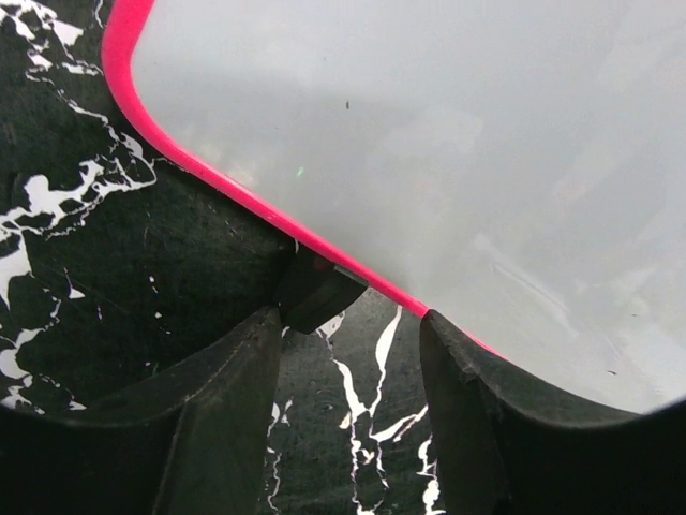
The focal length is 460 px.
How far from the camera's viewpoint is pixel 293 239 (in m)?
0.17

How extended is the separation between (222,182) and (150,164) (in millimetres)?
22

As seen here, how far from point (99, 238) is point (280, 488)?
0.12 m

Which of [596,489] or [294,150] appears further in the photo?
[294,150]

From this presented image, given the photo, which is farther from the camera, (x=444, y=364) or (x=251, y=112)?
(x=251, y=112)

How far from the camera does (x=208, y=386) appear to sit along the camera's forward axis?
0.277ft

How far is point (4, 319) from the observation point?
139 millimetres

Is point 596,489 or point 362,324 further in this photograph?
point 362,324

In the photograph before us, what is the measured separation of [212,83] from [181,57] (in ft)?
0.04

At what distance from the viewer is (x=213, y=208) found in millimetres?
153

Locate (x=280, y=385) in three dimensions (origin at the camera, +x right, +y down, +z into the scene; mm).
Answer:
(-24, 49, 176)

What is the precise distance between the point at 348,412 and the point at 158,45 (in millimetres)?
147

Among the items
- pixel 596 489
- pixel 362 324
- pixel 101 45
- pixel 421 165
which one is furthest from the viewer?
pixel 362 324

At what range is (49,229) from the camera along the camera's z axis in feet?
0.45

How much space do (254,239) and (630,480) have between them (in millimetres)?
135

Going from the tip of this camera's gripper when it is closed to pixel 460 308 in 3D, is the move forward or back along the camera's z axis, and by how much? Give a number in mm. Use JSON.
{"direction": "forward", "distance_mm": 32}

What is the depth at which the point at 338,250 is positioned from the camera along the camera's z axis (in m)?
0.16

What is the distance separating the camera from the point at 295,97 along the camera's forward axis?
5.60 inches

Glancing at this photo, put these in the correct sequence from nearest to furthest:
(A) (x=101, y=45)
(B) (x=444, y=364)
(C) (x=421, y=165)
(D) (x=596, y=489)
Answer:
(D) (x=596, y=489) → (B) (x=444, y=364) → (A) (x=101, y=45) → (C) (x=421, y=165)

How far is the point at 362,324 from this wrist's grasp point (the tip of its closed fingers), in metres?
0.04

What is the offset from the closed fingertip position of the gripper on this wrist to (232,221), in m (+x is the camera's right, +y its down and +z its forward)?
(-0.039, -0.031, 0.007)

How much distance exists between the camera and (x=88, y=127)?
0.444 feet

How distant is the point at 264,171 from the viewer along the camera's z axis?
146 mm

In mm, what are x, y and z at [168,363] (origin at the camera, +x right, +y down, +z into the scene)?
(-59, 36, 159)

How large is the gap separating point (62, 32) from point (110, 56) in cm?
1.3

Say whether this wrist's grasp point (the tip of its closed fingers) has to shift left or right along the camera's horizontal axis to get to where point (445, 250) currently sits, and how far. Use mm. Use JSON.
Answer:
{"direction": "right", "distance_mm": 36}

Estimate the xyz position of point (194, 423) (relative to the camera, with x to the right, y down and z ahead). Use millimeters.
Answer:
(-22, 24, 68)
